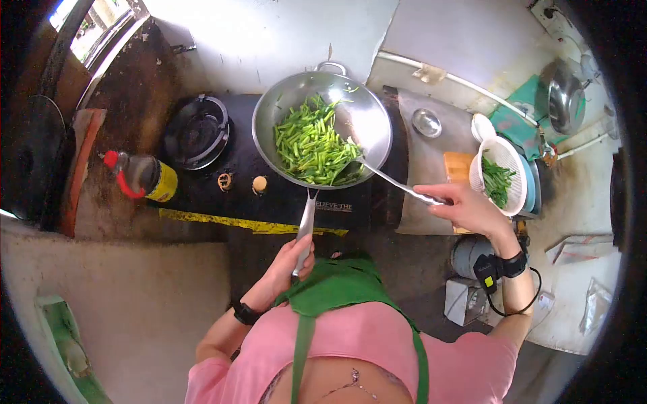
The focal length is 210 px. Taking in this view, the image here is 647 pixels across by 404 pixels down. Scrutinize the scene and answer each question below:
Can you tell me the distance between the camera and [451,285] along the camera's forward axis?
1.17m

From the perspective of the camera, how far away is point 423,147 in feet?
1.86

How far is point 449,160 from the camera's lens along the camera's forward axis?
0.56m

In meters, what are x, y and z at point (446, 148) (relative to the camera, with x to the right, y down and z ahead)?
(0.453, -0.173, 0.562)

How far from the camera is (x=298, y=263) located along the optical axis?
0.39 metres

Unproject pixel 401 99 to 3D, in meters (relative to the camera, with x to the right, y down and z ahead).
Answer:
(0.321, -0.354, 0.617)

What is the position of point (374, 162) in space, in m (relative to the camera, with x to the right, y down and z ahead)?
(0.163, -0.095, 0.500)

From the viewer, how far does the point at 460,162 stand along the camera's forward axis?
56.7 cm

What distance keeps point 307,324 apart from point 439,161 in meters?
0.60

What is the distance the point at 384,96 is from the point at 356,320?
27.49 inches

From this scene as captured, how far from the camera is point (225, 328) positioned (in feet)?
1.00

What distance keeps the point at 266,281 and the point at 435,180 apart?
1.794 feet

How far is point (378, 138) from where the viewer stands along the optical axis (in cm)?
50.5

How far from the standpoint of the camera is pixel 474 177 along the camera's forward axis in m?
0.50

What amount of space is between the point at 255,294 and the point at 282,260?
0.08 m

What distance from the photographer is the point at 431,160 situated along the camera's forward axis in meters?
0.56
